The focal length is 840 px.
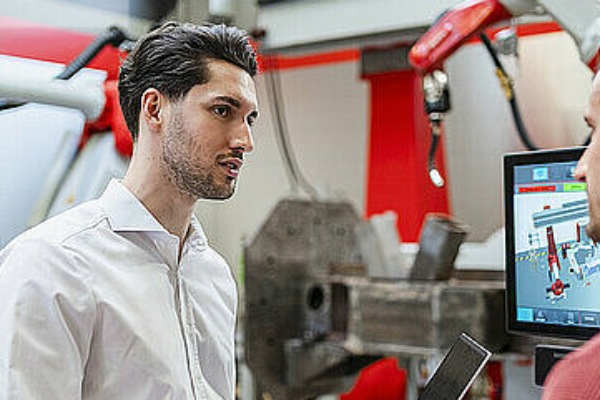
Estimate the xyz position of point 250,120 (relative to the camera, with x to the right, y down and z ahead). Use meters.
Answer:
(-0.08, -0.14, 1.45)

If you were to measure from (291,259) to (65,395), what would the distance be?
8.76 ft

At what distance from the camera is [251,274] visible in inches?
146

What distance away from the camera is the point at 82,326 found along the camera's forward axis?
122 cm

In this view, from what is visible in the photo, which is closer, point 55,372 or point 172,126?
point 55,372

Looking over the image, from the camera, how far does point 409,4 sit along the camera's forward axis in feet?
12.3

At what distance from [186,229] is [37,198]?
254 centimetres

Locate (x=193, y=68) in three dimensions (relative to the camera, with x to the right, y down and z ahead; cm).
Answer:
(-17, -21, 140)

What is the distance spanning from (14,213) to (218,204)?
156 centimetres

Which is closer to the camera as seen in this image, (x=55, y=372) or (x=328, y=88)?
(x=55, y=372)

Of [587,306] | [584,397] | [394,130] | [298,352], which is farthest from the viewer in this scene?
[394,130]

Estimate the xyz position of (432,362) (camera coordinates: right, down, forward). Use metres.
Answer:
(0.63, 0.78, 3.92)

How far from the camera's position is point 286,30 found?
4.22 metres

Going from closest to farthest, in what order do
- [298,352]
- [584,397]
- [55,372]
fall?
[584,397] < [55,372] < [298,352]

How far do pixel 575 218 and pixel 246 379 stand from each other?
3.01m

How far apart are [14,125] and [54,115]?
6.9 inches

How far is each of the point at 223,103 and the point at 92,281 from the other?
14.2 inches

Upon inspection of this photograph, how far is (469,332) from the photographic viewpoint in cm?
301

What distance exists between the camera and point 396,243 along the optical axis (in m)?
3.90

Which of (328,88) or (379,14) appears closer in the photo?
(379,14)

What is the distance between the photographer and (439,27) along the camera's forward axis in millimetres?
2281

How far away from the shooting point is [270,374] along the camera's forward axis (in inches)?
145

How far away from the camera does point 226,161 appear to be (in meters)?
1.39
